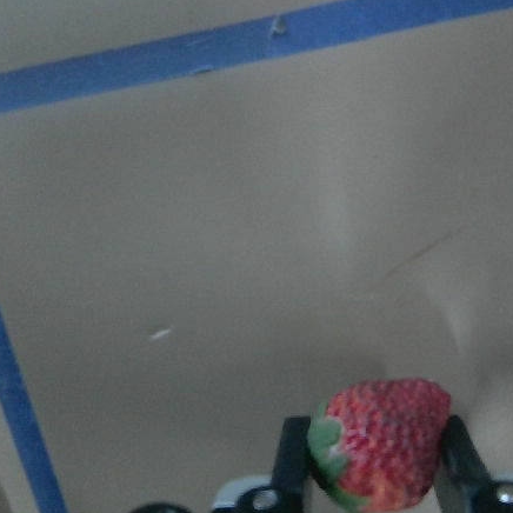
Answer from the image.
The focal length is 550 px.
Vertical misalignment, gripper frame, to the strawberry at 373,439: how much and which way, in inches?
Answer: 0.6 in up
